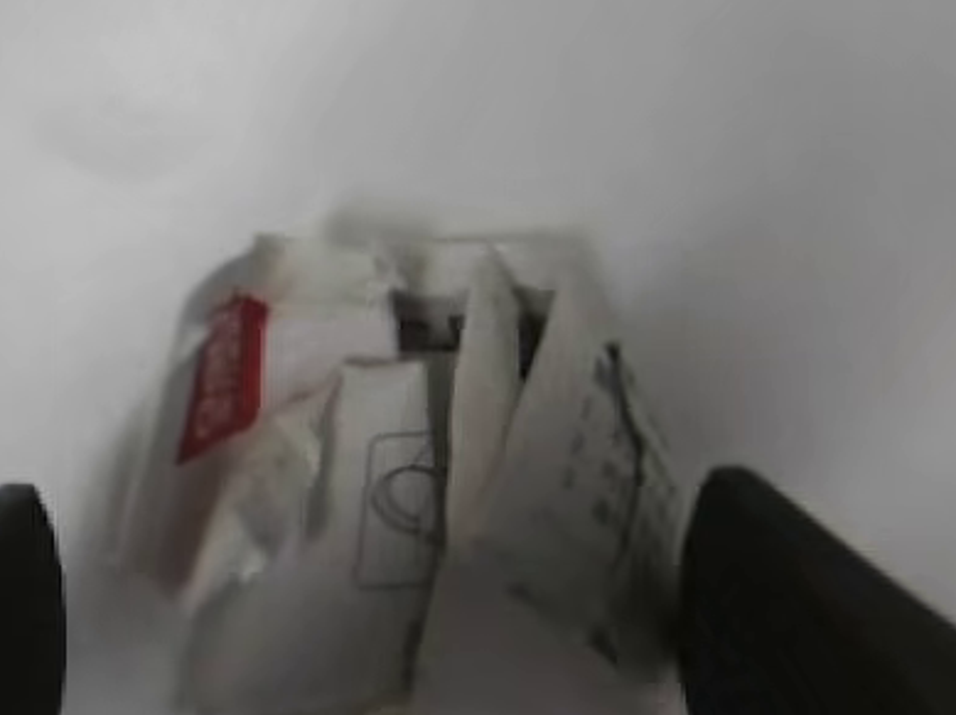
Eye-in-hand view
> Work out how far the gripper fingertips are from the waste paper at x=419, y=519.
14 mm.
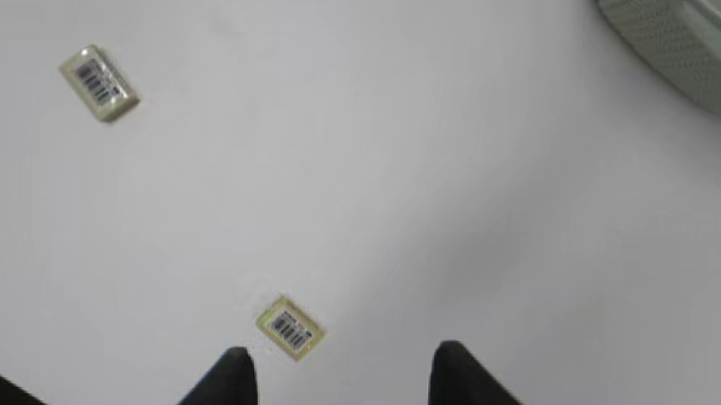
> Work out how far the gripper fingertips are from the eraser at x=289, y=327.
204 mm.
